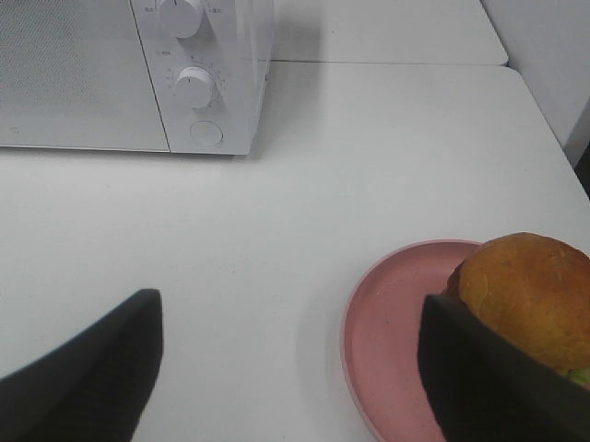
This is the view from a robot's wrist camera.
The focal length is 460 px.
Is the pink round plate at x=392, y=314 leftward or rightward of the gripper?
right

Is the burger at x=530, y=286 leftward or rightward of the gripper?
right

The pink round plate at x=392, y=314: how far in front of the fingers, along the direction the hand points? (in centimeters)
23.1 cm

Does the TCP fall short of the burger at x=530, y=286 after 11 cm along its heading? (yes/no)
yes

